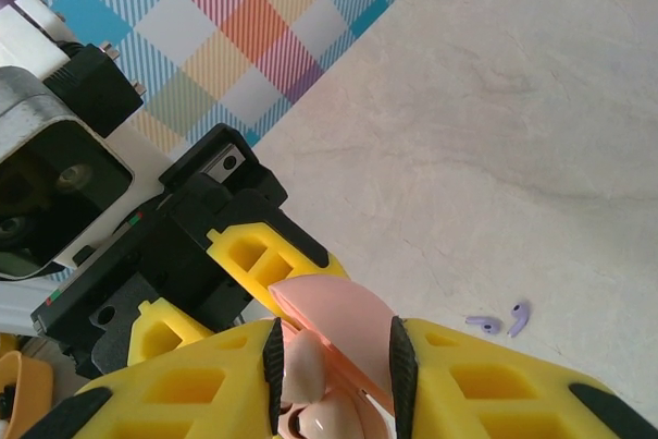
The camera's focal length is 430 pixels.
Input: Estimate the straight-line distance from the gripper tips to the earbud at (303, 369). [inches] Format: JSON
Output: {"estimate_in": 0.5}
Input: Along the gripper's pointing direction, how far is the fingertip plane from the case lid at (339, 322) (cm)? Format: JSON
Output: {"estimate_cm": 0.7}
